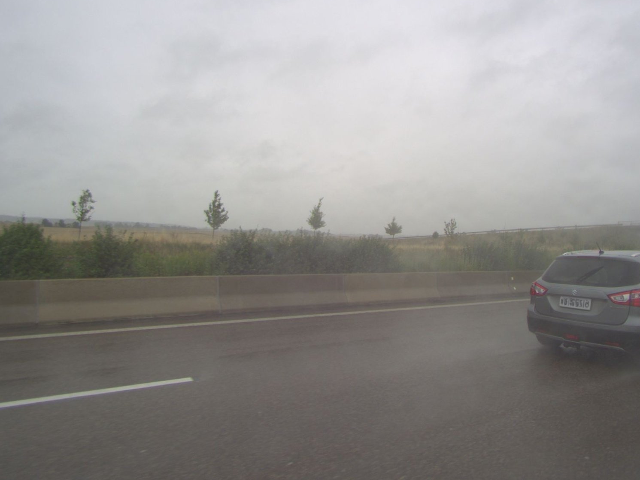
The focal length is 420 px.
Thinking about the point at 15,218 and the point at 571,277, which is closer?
the point at 571,277

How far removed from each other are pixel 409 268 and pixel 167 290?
7192 mm

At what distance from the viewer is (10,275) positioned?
825 cm

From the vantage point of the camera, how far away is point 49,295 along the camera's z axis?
8.36 meters

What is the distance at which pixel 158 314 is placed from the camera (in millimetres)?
9204

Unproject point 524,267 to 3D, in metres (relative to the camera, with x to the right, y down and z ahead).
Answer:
(2.24, 0.29, 4.59)

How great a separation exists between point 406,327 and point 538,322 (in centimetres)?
147

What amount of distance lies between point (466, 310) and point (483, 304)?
0.83ft

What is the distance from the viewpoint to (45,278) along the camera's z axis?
8.35 metres

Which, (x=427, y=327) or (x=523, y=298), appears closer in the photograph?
(x=523, y=298)

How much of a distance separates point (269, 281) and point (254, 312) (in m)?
0.81

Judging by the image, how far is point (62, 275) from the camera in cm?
856

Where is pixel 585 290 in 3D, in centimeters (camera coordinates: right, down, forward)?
(274, 50, 433)

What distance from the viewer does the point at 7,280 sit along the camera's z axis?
8.04 meters

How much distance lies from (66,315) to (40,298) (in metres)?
0.58

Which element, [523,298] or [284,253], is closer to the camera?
[523,298]

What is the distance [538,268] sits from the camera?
460 centimetres

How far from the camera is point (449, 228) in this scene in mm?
51051

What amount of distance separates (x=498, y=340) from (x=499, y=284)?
1.98 ft

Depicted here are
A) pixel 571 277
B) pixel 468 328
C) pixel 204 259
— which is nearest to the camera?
pixel 571 277

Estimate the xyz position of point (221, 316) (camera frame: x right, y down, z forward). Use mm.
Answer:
(-2023, 1511, 8661)

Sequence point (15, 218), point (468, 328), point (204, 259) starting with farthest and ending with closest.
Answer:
point (204, 259), point (15, 218), point (468, 328)

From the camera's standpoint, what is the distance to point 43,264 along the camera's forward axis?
345 inches
